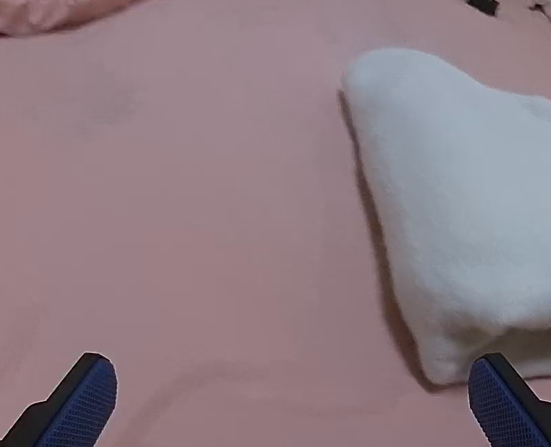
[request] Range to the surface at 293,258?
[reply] about 252 mm
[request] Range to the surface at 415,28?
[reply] about 576 mm
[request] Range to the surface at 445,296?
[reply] about 195 mm
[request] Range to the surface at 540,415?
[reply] about 73 mm
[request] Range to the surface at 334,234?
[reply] about 268 mm
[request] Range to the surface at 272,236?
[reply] about 262 mm
